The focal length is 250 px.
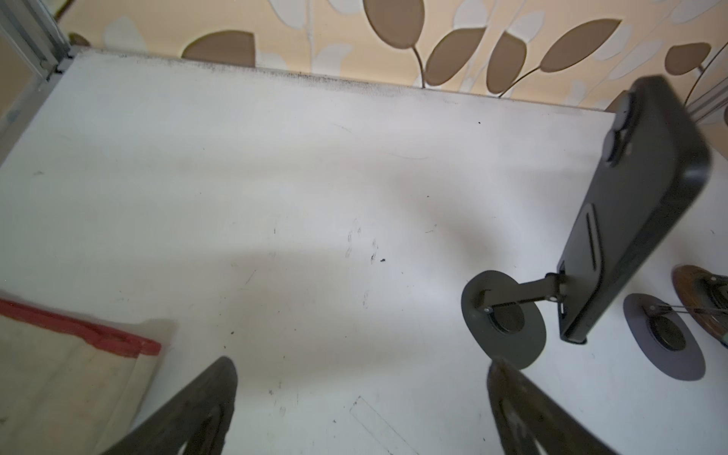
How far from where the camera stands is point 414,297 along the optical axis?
0.777 ft

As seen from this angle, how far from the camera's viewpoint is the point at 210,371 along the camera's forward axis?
82mm

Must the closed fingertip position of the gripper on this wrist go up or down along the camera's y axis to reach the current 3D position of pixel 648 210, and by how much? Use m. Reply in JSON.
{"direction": "up", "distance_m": 0.057}

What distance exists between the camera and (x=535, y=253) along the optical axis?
0.971ft

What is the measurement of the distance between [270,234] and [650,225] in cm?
24.5

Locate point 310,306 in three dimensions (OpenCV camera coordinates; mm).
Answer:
(-44, 63, 213)

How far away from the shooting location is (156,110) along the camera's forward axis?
0.925ft

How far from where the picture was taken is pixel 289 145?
0.975ft

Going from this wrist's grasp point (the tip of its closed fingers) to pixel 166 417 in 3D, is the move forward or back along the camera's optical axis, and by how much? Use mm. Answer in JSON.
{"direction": "back", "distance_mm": 30}

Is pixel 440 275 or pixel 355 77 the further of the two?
pixel 355 77

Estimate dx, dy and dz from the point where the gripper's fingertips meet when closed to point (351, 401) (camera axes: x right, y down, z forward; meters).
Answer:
(-0.009, 0.070, 0.091)

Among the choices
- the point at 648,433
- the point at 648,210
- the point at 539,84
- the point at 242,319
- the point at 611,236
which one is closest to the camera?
the point at 648,210

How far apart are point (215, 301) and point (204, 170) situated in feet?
0.423

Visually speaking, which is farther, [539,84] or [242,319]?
[539,84]

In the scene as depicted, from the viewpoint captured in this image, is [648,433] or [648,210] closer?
[648,210]

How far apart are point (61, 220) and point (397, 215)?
29.0cm

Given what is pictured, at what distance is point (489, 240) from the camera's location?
0.290m

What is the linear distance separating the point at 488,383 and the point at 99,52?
0.492m

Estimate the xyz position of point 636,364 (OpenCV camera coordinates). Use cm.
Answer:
(27.1, 12.9, 25.2)

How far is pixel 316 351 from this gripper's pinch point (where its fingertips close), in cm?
11.6

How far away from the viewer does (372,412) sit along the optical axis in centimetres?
18.6

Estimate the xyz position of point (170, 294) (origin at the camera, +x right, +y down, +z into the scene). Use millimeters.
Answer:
(-148, 50, 195)

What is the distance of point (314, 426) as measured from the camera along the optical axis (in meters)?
0.175

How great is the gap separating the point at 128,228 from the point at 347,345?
0.670ft

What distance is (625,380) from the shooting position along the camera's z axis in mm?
241

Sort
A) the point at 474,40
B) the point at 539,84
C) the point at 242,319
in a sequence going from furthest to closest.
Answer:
the point at 539,84
the point at 474,40
the point at 242,319

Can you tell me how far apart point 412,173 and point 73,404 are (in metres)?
0.323
